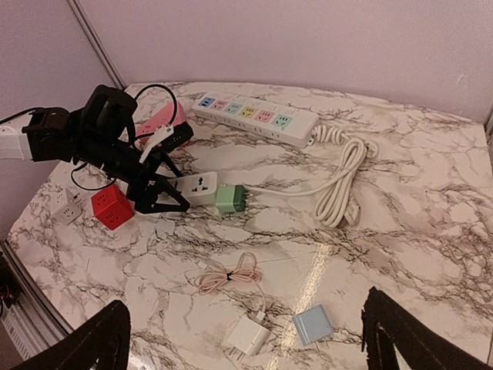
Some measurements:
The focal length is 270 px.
Suppose the image is rotated so its left edge becomes the top edge. Would the long white power strip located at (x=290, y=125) be below or above the red cube socket?
1. below 2. above
1
Suppose someone at the camera is told the plug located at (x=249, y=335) is leftward of the red cube socket. Were they told the truth?
1. no 2. yes
1
Working up from the photo's lower edge, would the red cube socket be met sooner than the long white power strip?
1. no 2. yes
2
